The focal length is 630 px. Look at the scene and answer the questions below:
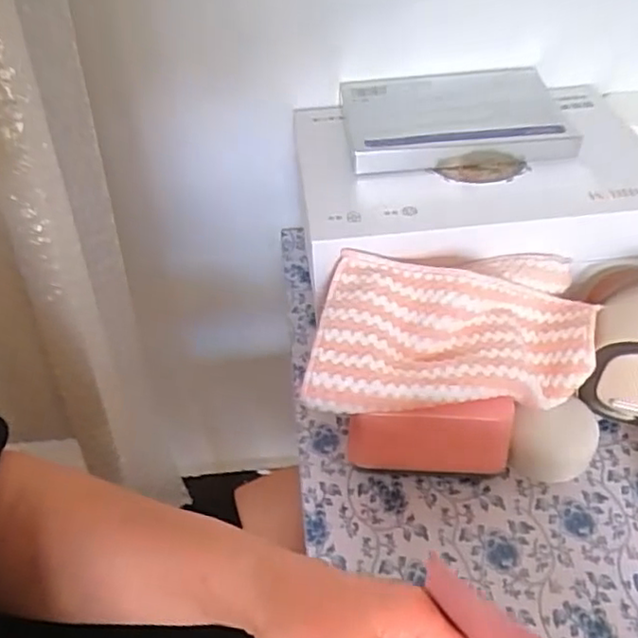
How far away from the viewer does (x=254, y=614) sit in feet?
0.917

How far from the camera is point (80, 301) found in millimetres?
432

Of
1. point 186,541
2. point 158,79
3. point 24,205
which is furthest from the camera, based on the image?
point 158,79

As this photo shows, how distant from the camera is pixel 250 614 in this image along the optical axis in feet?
0.921

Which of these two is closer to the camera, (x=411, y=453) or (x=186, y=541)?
(x=186, y=541)

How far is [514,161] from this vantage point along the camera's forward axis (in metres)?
0.518

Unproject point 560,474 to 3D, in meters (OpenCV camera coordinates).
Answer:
(0.177, 0.114, 0.463)

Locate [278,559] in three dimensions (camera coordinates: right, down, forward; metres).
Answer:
(-0.019, 0.112, 0.293)

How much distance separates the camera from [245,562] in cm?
28.8

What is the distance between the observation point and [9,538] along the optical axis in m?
0.310

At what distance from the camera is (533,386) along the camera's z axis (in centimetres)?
43.8

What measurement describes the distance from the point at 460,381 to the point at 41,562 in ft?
0.870

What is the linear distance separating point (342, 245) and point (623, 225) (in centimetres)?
21.4

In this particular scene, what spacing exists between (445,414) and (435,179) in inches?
7.84

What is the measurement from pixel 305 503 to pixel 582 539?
194 mm

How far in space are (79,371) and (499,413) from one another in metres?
0.293

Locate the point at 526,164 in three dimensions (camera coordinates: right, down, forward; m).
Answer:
(0.170, -0.126, 0.516)

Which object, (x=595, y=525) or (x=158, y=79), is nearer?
(x=595, y=525)

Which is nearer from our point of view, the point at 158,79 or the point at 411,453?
the point at 411,453

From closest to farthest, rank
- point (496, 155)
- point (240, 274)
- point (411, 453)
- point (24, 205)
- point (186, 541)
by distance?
point (186, 541), point (24, 205), point (411, 453), point (496, 155), point (240, 274)

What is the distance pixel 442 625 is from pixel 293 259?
17.29 inches

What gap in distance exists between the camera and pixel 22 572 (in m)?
0.312

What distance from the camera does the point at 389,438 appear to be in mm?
435
